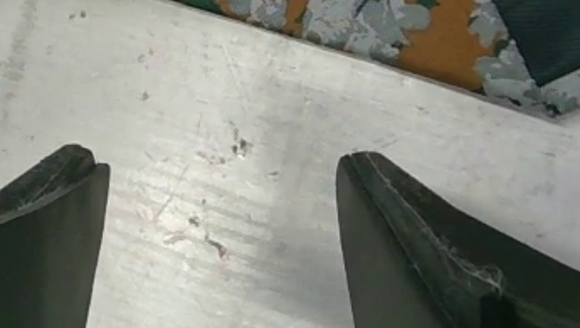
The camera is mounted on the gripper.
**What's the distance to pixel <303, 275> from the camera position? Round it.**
20 centimeters

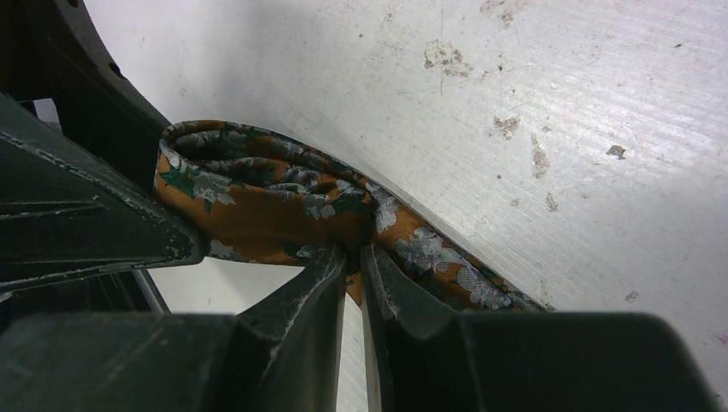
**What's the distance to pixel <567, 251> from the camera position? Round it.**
11 centimeters

